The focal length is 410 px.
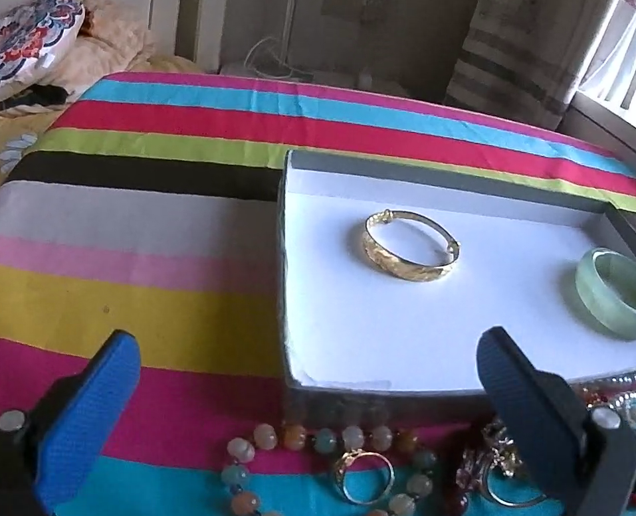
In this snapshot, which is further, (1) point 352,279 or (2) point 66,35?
(2) point 66,35

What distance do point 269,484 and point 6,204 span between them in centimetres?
22.9

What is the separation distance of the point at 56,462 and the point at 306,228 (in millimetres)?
196

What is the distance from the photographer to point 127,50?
795 mm

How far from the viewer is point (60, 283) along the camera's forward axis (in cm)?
17.8

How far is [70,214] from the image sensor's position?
0.711ft

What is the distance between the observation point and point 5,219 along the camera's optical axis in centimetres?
19.9

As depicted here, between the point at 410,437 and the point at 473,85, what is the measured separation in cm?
91.0

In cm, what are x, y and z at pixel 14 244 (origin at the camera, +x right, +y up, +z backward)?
(-17.3, 0.4, -18.8)

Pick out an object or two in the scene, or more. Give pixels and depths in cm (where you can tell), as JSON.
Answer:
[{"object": "gold bangle", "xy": [404, 271]}, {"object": "pale green jade bangle", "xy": [613, 317]}, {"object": "pastel bead bracelet", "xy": [271, 437]}, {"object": "gold ring", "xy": [352, 460]}, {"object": "shallow white box", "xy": [377, 334], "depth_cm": 19.2}]

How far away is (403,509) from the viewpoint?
125 millimetres

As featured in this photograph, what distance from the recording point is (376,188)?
0.28 meters

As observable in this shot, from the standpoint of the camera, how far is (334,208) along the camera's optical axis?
0.27 metres

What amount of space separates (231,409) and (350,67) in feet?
3.61

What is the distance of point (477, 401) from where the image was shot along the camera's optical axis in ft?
0.48

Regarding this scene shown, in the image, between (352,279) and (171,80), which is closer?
(352,279)

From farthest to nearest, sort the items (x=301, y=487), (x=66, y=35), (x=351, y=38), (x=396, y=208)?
(x=351, y=38)
(x=66, y=35)
(x=396, y=208)
(x=301, y=487)

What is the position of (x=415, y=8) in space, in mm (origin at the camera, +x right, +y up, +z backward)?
(281, 693, -974)
